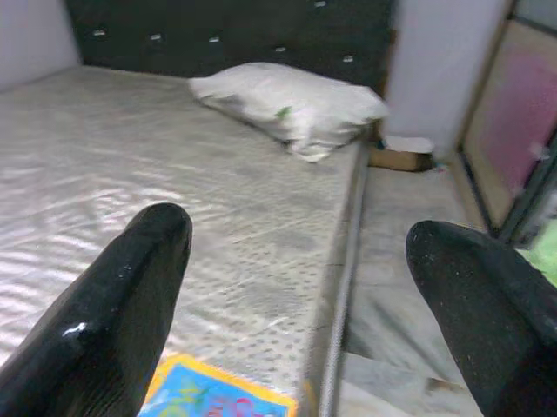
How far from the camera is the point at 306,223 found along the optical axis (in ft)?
2.406

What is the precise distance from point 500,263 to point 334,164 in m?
0.881

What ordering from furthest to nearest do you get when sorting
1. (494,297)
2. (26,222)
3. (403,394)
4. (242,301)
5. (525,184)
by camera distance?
1. (525,184)
2. (403,394)
3. (26,222)
4. (242,301)
5. (494,297)

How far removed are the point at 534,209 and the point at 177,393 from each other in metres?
1.040

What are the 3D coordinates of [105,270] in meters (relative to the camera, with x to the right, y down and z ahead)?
(-0.033, 0.012, 0.067)

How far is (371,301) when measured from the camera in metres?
1.050

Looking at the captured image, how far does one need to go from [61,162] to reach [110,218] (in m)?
0.285

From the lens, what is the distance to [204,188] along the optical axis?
813mm

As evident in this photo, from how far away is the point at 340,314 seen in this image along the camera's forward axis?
0.608m

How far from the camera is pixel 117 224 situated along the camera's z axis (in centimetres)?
69.9

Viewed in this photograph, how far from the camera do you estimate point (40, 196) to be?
2.474 feet

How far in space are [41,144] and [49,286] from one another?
0.542 metres

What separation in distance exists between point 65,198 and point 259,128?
0.550 m

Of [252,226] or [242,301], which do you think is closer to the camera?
[242,301]

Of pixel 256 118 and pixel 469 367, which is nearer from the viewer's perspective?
pixel 469 367

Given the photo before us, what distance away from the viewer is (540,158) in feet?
3.184

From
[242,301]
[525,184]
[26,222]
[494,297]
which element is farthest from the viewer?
[525,184]

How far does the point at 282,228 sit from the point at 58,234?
16.55 inches

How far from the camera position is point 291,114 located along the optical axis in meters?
0.950

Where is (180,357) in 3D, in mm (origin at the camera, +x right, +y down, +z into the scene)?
(-136, 202, 477)

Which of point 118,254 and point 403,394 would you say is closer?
point 118,254

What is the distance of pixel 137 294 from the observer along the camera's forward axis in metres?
0.066

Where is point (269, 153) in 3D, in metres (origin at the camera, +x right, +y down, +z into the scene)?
(-0.034, -0.147, 0.966)
